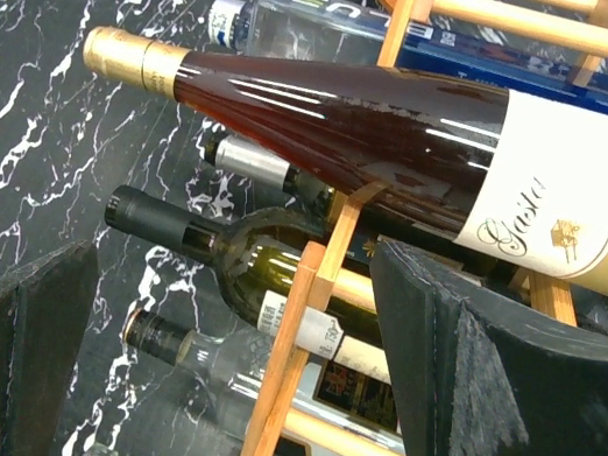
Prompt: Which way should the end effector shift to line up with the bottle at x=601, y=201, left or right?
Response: Right

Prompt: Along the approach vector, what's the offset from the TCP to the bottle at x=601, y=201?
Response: 3.7cm

